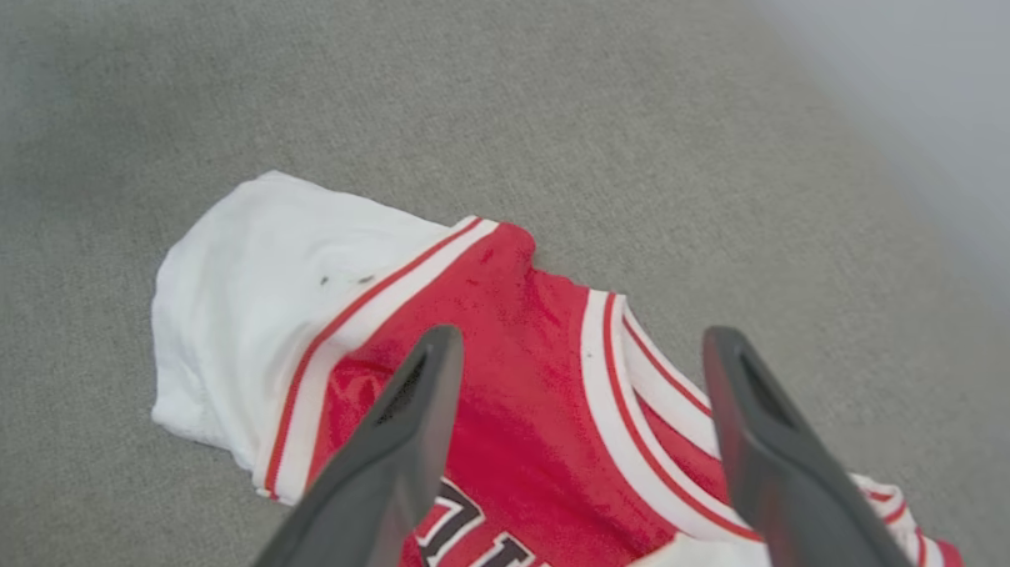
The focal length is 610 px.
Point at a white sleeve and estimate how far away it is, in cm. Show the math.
Location: (288, 247)
Endpoints: (169, 428), (343, 194)
Apparent span = √((343 - 169)² + (428 - 194)²) = 292 px
Real span ≈ 11.9 cm
Distance from the camera = focal length × real span / apparent span = 610 × 11.9 / 292 = 24.9 cm
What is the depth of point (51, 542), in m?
0.220
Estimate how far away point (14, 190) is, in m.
0.272
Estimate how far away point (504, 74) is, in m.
0.333
